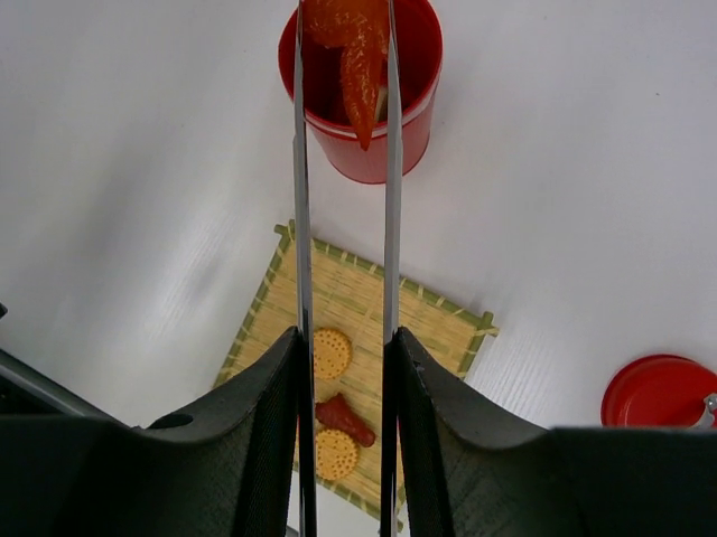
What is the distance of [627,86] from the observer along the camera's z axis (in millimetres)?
403

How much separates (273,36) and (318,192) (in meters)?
0.169

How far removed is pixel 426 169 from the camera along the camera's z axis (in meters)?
0.420

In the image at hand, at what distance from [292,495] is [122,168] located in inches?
14.74

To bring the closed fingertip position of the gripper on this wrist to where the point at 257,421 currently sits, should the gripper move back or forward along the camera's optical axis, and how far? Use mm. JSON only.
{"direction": "back", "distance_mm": 73}

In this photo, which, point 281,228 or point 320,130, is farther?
point 281,228

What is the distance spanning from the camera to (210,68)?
0.448m

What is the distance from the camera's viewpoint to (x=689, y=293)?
15.41 inches

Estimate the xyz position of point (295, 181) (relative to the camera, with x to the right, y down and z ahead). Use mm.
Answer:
(-61, -87, 422)

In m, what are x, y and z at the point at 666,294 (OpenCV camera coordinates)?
(0.279, 0.020, 0.393)

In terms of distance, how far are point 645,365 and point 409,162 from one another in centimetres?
27.6

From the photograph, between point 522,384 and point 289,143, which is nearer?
point 522,384

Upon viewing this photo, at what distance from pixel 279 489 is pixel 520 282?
1.162 feet

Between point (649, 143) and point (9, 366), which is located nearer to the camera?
point (649, 143)

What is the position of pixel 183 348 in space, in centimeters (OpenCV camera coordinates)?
(-17.6, 7.7, 44.1)

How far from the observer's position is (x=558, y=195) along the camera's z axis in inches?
15.99

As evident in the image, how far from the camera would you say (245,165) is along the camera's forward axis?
44.0cm

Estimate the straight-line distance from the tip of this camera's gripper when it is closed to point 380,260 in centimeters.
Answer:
27.6

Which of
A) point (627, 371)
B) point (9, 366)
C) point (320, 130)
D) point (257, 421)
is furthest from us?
point (9, 366)

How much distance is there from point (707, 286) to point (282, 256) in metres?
0.388

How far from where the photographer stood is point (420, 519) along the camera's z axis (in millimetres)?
94

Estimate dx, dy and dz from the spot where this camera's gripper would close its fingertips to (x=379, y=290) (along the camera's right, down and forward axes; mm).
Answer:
(23, -3, 265)

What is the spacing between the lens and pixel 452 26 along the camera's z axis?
0.423m

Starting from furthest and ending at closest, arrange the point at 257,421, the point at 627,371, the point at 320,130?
the point at 627,371
the point at 320,130
the point at 257,421

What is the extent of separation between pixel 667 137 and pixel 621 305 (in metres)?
0.161

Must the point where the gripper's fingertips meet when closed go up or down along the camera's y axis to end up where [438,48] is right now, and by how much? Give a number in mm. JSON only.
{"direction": "up", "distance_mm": 162}

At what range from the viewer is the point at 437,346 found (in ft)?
1.331
